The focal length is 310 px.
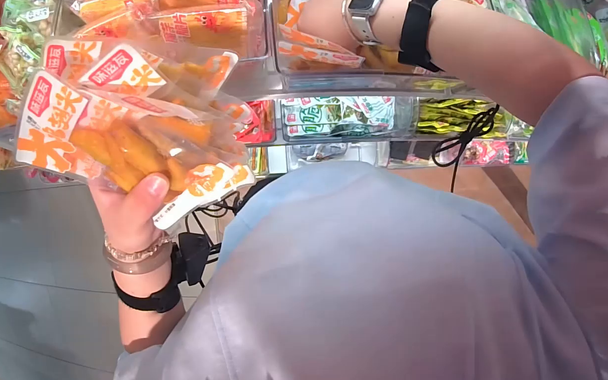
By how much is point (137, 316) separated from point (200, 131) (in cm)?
22.2

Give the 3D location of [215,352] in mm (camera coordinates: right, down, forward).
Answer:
(-60, 113, 184)

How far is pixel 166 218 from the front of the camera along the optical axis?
0.20 meters

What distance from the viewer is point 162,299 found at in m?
0.26

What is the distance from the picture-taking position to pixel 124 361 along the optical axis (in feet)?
0.82

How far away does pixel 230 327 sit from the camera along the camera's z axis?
0.622ft

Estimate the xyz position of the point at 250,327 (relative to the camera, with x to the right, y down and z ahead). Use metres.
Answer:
(-0.034, 0.089, 0.181)

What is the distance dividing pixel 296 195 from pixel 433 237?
178 millimetres

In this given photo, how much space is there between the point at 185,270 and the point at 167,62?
21.2 centimetres

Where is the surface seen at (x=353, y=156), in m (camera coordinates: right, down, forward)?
(0.156, -0.106, 0.949)

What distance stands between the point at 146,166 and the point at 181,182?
0.03m

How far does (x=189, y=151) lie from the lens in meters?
0.17

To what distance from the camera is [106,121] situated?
0.13 metres

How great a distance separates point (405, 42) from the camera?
0.22 meters

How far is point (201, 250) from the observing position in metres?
0.29

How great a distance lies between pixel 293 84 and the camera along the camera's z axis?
0.38 m

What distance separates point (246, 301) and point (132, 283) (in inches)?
4.82

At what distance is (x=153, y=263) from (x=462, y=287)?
0.23m
